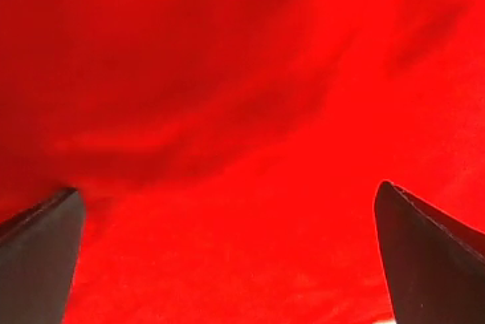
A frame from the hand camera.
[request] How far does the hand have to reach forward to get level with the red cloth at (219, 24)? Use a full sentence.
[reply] The remaining forward travel before the fingers are even with the red cloth is 2.8 cm.
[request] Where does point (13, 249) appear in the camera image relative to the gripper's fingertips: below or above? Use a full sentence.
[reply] Point (13, 249) appears below the gripper's fingertips in the camera image.
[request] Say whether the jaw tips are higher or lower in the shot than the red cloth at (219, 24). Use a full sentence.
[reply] In the shot, the jaw tips appear lower than the red cloth at (219, 24).
